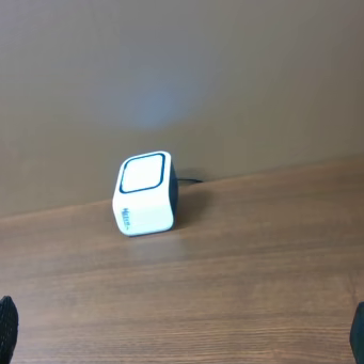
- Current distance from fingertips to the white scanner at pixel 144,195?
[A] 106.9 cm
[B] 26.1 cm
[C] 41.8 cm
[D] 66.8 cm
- [C] 41.8 cm
